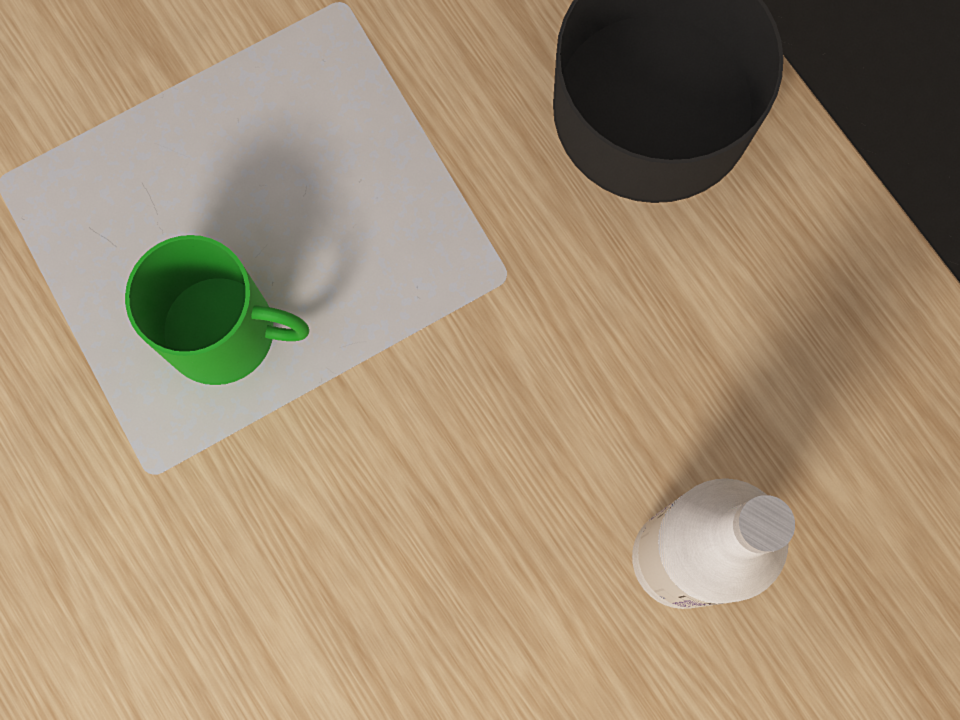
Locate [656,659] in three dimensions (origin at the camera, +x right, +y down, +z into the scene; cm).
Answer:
(13.2, 22.4, 96.8)

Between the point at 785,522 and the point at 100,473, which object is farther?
the point at 100,473

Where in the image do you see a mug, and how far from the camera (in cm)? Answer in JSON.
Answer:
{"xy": [202, 309], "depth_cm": 102.1}

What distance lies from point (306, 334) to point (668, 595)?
1.064 feet

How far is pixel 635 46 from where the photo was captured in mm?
1068

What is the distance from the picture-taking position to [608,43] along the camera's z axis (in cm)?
106.9

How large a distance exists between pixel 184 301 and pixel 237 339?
118 mm

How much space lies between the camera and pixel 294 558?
3.231ft

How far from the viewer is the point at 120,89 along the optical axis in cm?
106.6

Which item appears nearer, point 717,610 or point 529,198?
point 717,610

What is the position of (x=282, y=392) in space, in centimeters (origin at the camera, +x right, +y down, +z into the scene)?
(-15.4, 2.5, 101.1)

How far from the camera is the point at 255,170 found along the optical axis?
1050mm

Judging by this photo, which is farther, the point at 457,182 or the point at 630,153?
the point at 457,182

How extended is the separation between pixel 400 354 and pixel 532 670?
262 mm

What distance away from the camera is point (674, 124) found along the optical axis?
1.05 meters

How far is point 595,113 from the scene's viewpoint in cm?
105.6

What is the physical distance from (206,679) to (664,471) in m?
0.38

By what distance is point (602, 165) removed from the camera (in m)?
1.00
